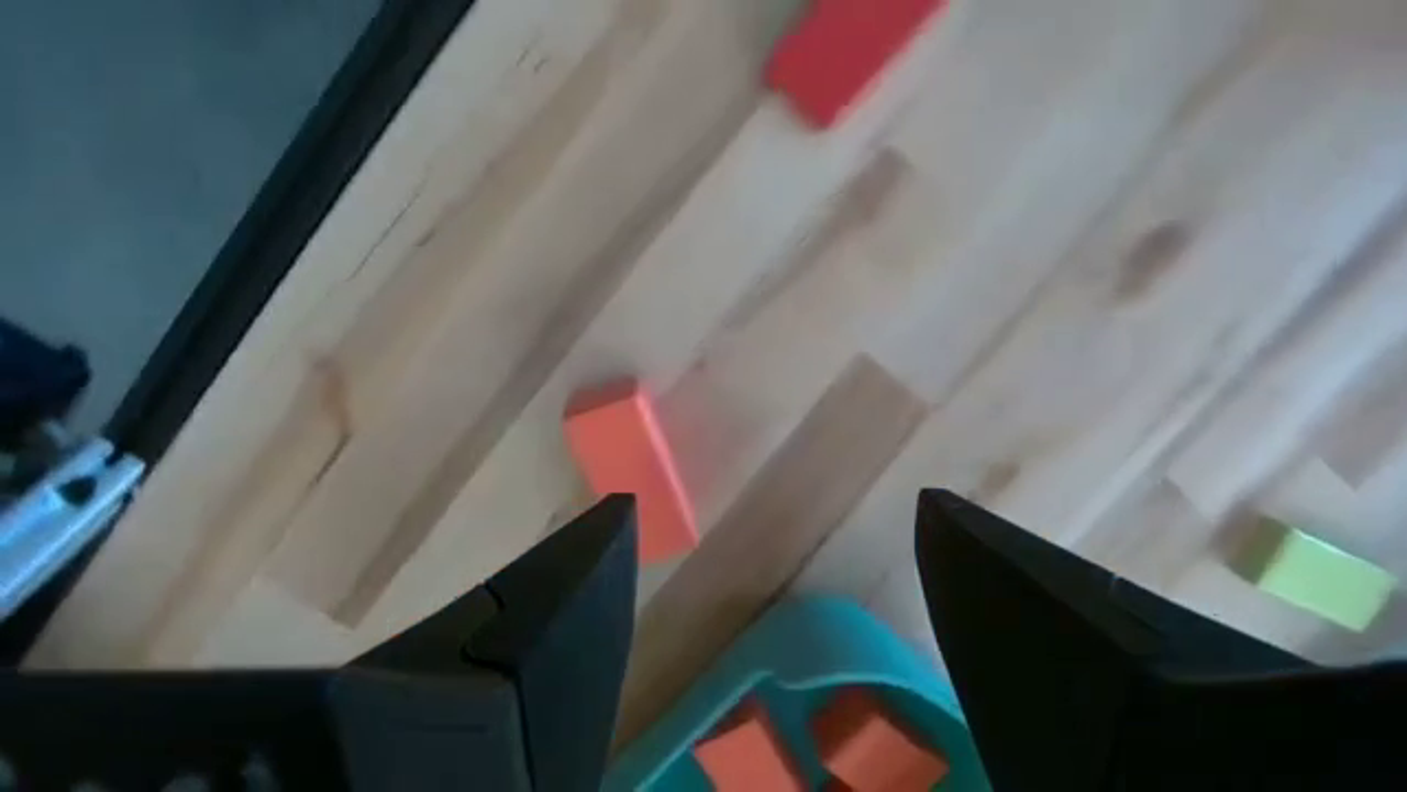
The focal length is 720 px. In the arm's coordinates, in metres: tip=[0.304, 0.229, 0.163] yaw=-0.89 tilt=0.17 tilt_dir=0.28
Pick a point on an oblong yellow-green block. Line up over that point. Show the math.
Oblong yellow-green block: at (1298, 568)
Where the gripper would land: (714, 359)
Error right in the picture ≈ 0.259 m
Error up in the picture ≈ -0.095 m
Picture right, in the arm's axes = (cos(yaw), sin(yaw)) = (cos(-0.89), sin(-0.89)) = (0.629, -0.777)
Picture up, in the arm's axes = (-sin(yaw), cos(yaw)) = (0.777, 0.629)
Move = error right × picture right + error up × picture up = 0.259 × (0.629, -0.777) + (-0.095) × (0.777, 0.629) = (0.089, -0.261) m
Goal = tip + move = (0.304, 0.229) + (0.089, -0.261) = (0.393, -0.032) m
Distance to move = √(0.089² + (-0.261)²) = 0.276 m
Lined up to begin with (within 0.02 m)? 0.276 ≥ 0.02, so no
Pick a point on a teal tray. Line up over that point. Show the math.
Teal tray: at (818, 647)
Where the gripper would land: (714, 359)
Error right in the picture ≈ 0.036 m
Error up in the picture ≈ -0.103 m
Picture right, in the arm's axes = (cos(yaw), sin(yaw)) = (cos(-0.89), sin(-0.89)) = (0.629, -0.777)
Picture up, in the arm's axes = (-sin(yaw), cos(yaw)) = (0.777, 0.629)
Move = error right × picture right + error up × picture up = 0.036 × (0.629, -0.777) + (-0.103) × (0.777, 0.629) = (-0.057, -0.093) m
Goal = tip + move = (0.304, 0.229) + (-0.057, -0.093) = (0.247, 0.136) m
Distance to move = √((-0.057)² + (-0.093)²) = 0.109 m
Lined up to begin with (within 0.02 m)? 0.109 ≥ 0.02, so no
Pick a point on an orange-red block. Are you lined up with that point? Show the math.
Orange-red block: at (618, 443)
Where the gripper would land: (714, 359)
Error right in the picture ≈ -0.036 m
Error up in the picture ≈ -0.025 m
Picture right, in the arm's axes = (cos(yaw), sin(yaw)) = (cos(-0.89), sin(-0.89)) = (0.629, -0.777)
Picture up, in the arm's axes = (-sin(yaw), cos(yaw)) = (0.777, 0.629)
Move = error right × picture right + error up × picture up = -0.036 × (0.629, -0.777) + (-0.025) × (0.777, 0.629) = (-0.042, 0.012) m
Goal = tip + move = (0.304, 0.229) + (-0.042, 0.012) = (0.262, 0.241) m
Distance to move = √((-0.042)² + 0.012²) = 0.044 m
Lined up (within 0.02 m)? 0.044 ≥ 0.02, so no
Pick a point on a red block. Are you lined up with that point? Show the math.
Red block: at (851, 34)
Where the gripper would land: (714, 359)
Error right in the picture ≈ 0.044 m
Error up in the picture ≈ 0.112 m
Picture right, in the arm's axes = (cos(yaw), sin(yaw)) = (cos(-0.89), sin(-0.89)) = (0.629, -0.777)
Picture up, in the arm's axes = (-sin(yaw), cos(yaw)) = (0.777, 0.629)
Move = error right × picture right + error up × picture up = 0.044 × (0.629, -0.777) + 0.112 × (0.777, 0.629) = (0.115, 0.036) m
Goal = tip + move = (0.304, 0.229) + (0.115, 0.036) = (0.419, 0.265) m
Distance to move = √(0.115² + 0.036²) = 0.121 m
Lined up (within 0.02 m)? 0.121 ≥ 0.02, so no
